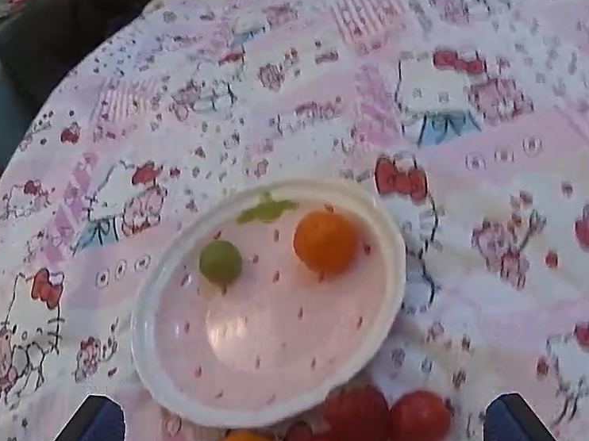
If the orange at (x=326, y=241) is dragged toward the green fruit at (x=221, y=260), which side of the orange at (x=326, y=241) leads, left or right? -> left
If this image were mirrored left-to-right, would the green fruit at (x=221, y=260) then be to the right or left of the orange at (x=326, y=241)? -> right
